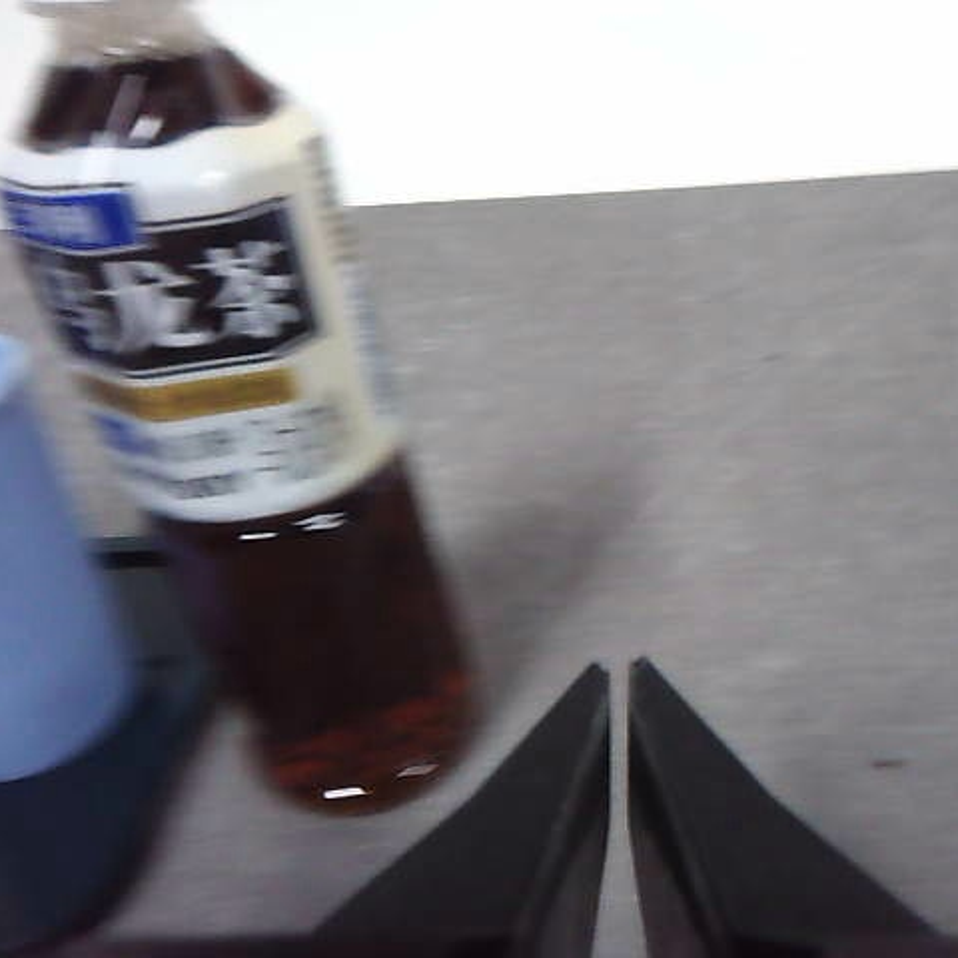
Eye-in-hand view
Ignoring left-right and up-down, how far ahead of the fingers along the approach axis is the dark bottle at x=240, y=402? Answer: 0.061 metres
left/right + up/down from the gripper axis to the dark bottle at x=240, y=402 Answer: left: 0.072 metres / up: 0.023 metres
